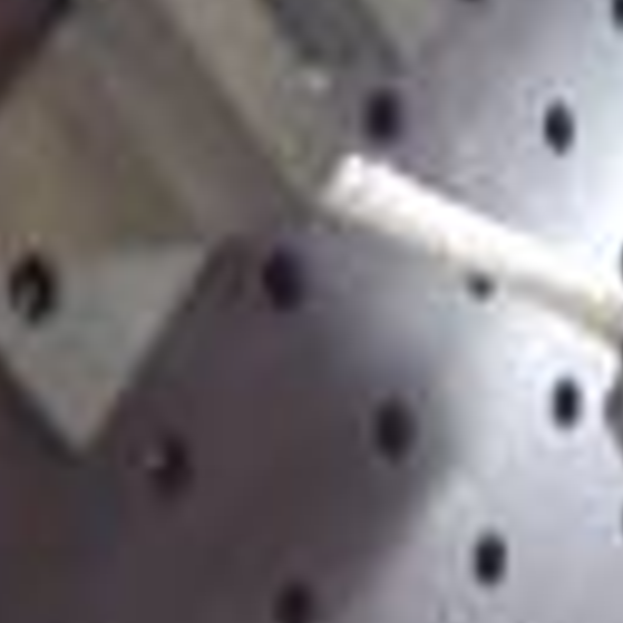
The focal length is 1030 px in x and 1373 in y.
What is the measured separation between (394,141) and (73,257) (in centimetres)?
5.2

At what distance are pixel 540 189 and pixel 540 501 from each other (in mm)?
38

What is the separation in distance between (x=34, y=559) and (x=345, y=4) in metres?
0.06

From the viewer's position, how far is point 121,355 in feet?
0.41

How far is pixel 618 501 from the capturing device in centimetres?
17.2

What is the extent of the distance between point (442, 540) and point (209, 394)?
42 millimetres

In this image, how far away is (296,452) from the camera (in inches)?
5.54

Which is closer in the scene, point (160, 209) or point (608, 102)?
point (160, 209)

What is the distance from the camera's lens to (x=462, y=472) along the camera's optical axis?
6.10 inches

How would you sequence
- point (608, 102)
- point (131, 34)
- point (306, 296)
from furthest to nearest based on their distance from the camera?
point (608, 102) → point (306, 296) → point (131, 34)

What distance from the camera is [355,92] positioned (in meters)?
0.14

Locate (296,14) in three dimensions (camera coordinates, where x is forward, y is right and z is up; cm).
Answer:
(12.8, -0.2, 2.8)

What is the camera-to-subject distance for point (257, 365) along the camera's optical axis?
0.14 metres

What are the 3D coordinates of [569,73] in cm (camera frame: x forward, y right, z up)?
(16.6, 4.3, 3.0)

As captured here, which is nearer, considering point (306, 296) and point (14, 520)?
point (14, 520)

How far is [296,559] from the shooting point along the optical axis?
14.1 cm

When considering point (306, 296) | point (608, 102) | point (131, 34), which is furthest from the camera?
point (608, 102)

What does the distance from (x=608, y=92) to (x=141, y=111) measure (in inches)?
3.46

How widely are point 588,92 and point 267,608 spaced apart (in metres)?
0.09

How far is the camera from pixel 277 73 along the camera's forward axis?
10.8cm

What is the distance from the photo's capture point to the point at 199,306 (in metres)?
0.13

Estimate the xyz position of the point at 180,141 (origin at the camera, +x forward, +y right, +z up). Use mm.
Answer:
(119, -15, 15)
